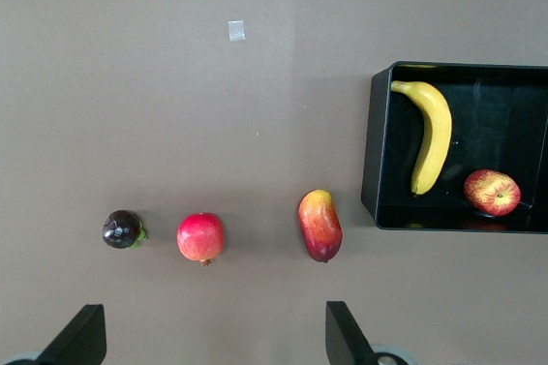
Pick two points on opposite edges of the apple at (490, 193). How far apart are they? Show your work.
Real size: about 6.8 cm
Opposite edges: (482, 211), (501, 172)
Size in pixels = sqrt((501 - 482)^2 + (211 - 172)^2) = 43 px
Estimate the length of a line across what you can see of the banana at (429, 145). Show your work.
Real size: about 16.1 cm
Opposite edges: (417, 81), (436, 180)
Size in pixels = sqrt((436 - 417)^2 + (180 - 81)^2) = 101 px
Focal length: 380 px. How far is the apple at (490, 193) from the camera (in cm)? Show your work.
Depth = focal length * real size / size in pixels = 380 * 6.8 / 43 = 60.1 cm
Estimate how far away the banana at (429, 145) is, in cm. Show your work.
Depth = focal length * real size / size in pixels = 380 * 16.1 / 101 = 60.6 cm
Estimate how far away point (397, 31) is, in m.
0.59
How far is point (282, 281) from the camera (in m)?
0.68
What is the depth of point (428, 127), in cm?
59.7
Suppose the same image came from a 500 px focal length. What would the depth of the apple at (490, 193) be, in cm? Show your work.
Depth = focal length * real size / size in pixels = 500 * 6.8 / 43 = 79.1 cm
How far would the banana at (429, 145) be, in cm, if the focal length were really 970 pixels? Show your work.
Depth = focal length * real size / size in pixels = 970 * 16.1 / 101 = 154.6 cm
